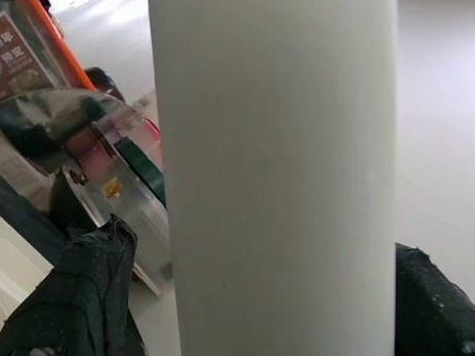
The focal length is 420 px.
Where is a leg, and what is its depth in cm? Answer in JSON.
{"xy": [277, 191], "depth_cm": 6.2}
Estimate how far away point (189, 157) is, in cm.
6.7
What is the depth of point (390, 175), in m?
0.07
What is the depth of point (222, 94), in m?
0.06
